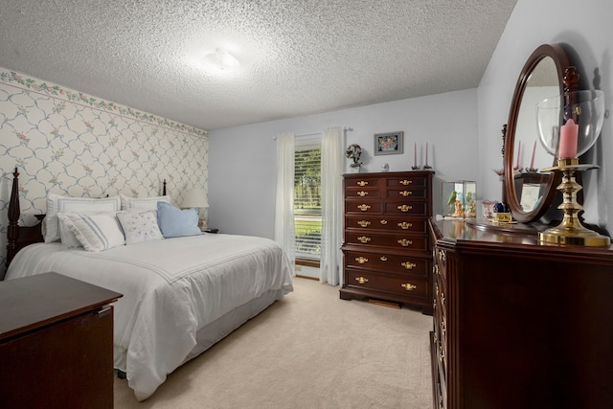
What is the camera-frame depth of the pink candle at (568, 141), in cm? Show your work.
Edges: (569, 118), (567, 159)
True size across the line of sight: about 12.1 cm
Size in pixels = sqrt((569 - 567)^2 + (159 - 118)^2) = 41 px
Focal length: about 250 px
Distance = focal length * true size / size in pixels = 250 * 12.1 / 41 = 73.8 cm
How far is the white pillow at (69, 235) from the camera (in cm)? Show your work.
Edges: (58, 218), (78, 248)
True size across the line of sight: about 33.8 cm
Size in pixels = sqrt((78 - 58)^2 + (248 - 218)^2) = 36 px
Distance = focal length * true size / size in pixels = 250 * 33.8 / 36 = 234.7 cm
